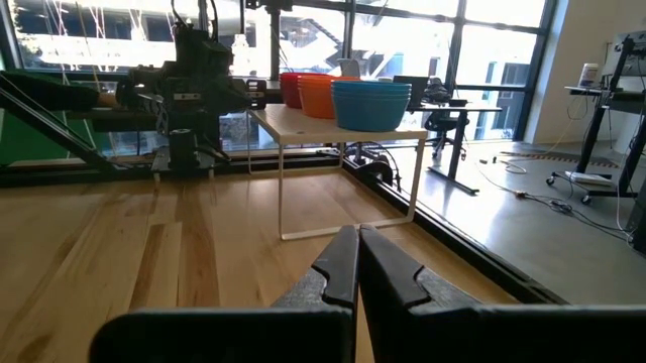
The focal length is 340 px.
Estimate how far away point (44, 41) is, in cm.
255.0
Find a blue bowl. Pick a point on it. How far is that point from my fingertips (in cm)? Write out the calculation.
Where the fingertips would meet: pixel (361, 240), depth ≈ 10.9 cm
Blue bowl: pixel (364, 115), depth ≈ 47.1 cm
Forward = object depth - fingertip depth = 47.1 - 10.9 = 36.2 cm
Right of the fingertips ≈ 4.0 cm
Down from the fingertips ≈ -11.4 cm
Straight-line distance = √(forward² + right² + down²) = √(36.2² + 4.0² + (-11.4)²) = 38.2 cm
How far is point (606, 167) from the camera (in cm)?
353.8
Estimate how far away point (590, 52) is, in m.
4.084
